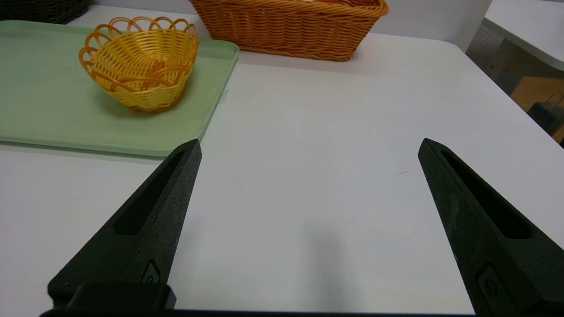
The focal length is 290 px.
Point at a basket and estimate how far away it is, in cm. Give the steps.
Position in the image: (316, 30)
Edge pixels: (208, 30), (369, 30)
Size in pixels = 369 - 208 = 161 px
Real size ≈ 24.1 cm
Distance from the camera = focal length · real size / size in pixels = 290 · 24.1 / 161 = 43.4 cm
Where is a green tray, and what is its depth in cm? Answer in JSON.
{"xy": [59, 112], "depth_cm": 29.8}
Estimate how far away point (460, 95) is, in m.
0.402
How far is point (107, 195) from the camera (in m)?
0.229
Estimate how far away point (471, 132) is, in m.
0.336
